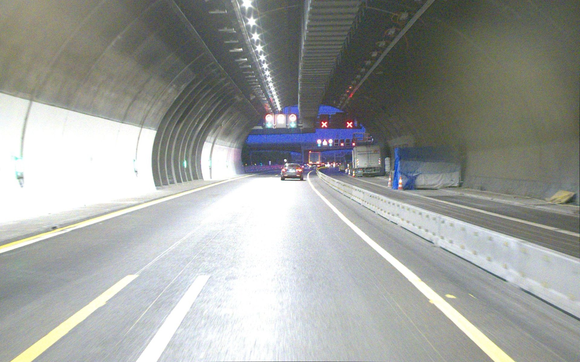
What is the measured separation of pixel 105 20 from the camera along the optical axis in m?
27.5

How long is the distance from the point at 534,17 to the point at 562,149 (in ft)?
26.5

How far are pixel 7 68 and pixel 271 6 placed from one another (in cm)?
2056

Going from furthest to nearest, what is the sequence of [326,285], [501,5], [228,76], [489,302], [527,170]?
[228,76], [527,170], [501,5], [326,285], [489,302]

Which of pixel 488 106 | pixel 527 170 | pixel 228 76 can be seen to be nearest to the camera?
pixel 527 170

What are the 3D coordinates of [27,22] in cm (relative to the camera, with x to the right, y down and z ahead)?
(-553, -326, 2194)

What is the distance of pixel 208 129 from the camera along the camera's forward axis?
7531 centimetres

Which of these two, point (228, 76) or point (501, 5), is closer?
point (501, 5)

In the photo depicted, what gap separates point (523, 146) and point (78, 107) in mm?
22462

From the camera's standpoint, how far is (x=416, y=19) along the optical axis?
43.4 meters

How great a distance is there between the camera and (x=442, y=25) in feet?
140

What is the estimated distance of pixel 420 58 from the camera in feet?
178

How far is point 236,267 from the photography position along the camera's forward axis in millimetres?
14782

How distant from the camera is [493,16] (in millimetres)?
36316

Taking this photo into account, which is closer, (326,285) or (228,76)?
(326,285)

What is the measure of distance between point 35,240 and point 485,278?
936 cm

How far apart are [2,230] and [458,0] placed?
68.9 feet

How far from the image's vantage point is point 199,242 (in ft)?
62.5

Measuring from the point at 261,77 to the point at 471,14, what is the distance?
31.7m

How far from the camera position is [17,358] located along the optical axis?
314 inches

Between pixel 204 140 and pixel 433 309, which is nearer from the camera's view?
pixel 433 309

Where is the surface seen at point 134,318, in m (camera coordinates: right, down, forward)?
(-1.49, 1.36, 10.03)

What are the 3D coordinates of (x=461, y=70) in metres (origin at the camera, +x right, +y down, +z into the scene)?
(8.22, -5.05, 48.97)
